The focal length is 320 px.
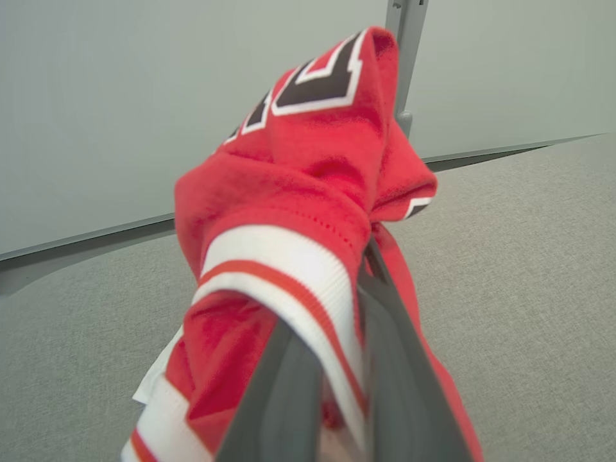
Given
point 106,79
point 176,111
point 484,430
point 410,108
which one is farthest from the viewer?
point 410,108

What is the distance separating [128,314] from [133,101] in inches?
15.89

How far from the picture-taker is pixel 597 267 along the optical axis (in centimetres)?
31.5

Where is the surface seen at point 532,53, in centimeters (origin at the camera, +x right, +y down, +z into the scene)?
(52.3, -41.6, 66.1)

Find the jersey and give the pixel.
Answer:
(301,187)

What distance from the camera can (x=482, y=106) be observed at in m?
0.75

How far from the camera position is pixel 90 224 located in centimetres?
74.1

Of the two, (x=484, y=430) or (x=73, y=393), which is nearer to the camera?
(x=484, y=430)

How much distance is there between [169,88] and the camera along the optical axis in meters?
0.55

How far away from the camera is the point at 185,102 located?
0.58m

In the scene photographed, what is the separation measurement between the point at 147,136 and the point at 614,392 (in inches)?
29.54

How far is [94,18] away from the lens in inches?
17.56

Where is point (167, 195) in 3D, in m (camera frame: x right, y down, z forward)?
(-0.317, -0.083, 0.734)

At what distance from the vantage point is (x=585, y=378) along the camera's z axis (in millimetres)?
253

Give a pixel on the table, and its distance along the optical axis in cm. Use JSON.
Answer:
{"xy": [565, 289], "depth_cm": 30.2}

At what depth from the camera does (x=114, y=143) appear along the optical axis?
60.4cm

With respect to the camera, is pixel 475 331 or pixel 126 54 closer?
pixel 475 331

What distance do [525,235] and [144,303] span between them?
0.42 m

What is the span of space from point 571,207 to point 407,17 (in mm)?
437
